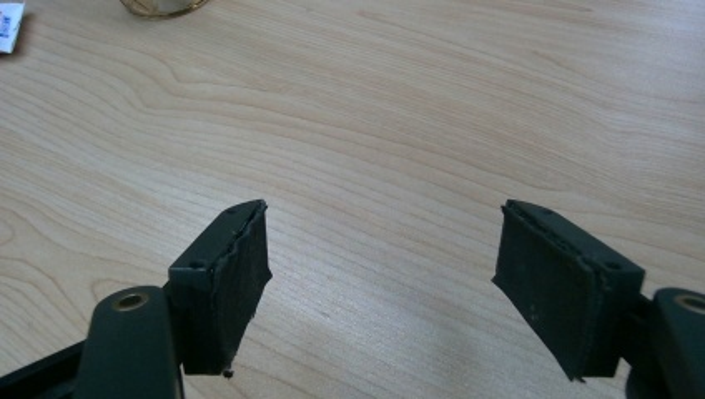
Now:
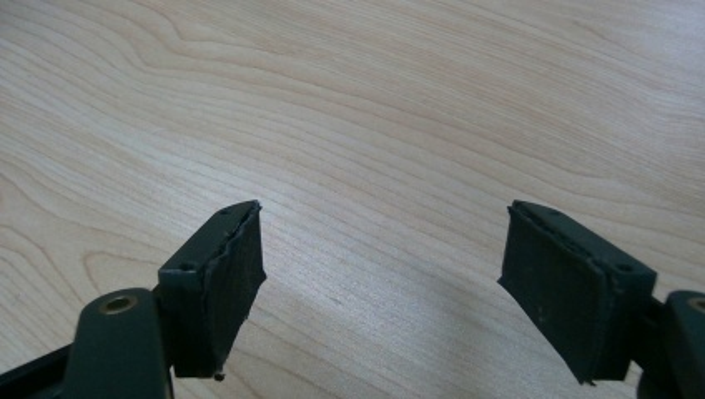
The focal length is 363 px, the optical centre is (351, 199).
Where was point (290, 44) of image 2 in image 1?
[277, 82]
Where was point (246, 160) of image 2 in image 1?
[240, 189]
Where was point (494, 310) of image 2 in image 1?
[469, 315]
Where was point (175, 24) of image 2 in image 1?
[172, 68]
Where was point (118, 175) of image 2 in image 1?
[123, 208]
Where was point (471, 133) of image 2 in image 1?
[443, 156]
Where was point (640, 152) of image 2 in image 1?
[597, 166]
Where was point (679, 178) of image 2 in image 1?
[631, 188]
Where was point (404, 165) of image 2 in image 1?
[384, 187]
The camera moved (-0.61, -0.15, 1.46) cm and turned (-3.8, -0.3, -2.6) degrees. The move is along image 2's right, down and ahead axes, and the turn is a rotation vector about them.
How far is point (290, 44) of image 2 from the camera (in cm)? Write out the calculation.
Match in image 1: (277, 82)
Lens distortion: small
Without the rotation = (277, 82) rotated by (3.8, 0.3, 2.6) degrees = (283, 52)
Shift in y = 52 - 44 = 8 px, too small to triangulate
Depth by eye ~ 19.5 cm
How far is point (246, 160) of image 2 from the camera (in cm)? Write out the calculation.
Match in image 1: (240, 189)
Lens distortion: small
Without the rotation = (240, 189) rotated by (3.8, 0.3, 2.6) degrees = (243, 160)
Shift in x = 243 - 246 = -3 px, too small to triangulate
Depth by eye ~ 16.0 cm
